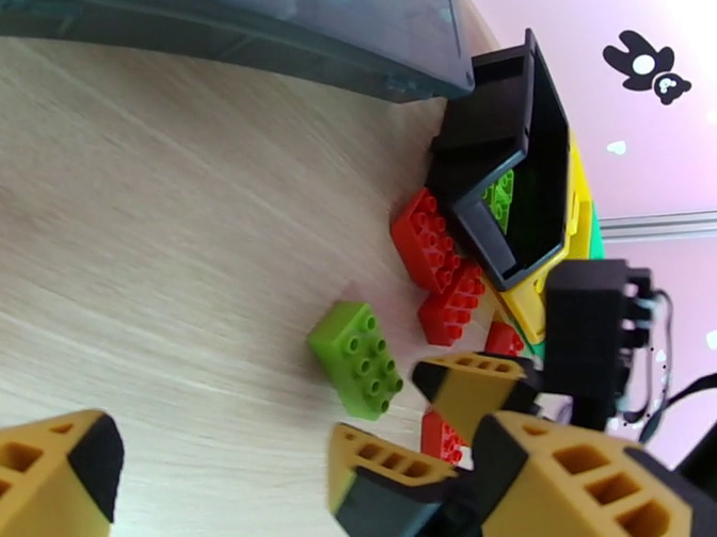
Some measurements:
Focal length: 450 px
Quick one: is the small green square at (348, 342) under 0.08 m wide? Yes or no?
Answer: yes
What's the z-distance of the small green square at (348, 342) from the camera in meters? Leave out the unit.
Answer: 0.213
